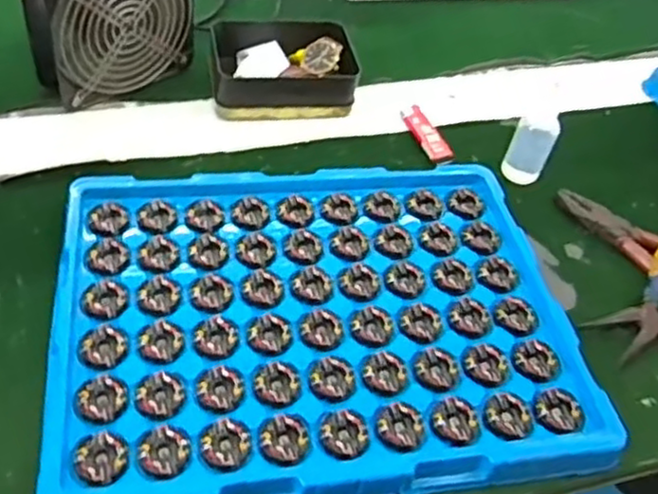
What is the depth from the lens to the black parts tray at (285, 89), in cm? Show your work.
Opposite edges: (211, 71), (360, 71)
Actual span across the view ≈ 15.2 cm
Apparent span = 360 − 211 = 149 px
Focal length ≈ 690 px
Depth = focal length × actual span ÷ apparent span = 690 × 15.2 ÷ 149 = 70.4 cm
